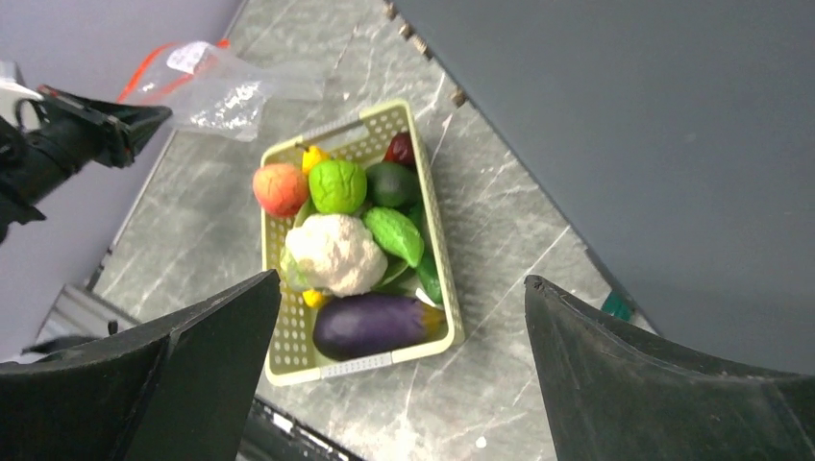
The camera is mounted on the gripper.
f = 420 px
> Quick one: is the cauliflower under 190 millimetres wide? Return a boolean.
true
> If I'm looking through this camera, how far away is the pale green basket in mm?
528 millimetres
> Measure the straight-line distance from the cauliflower seen at <337, 256> to the pale green basket seen at <358, 134>. (in mm)
182 millimetres
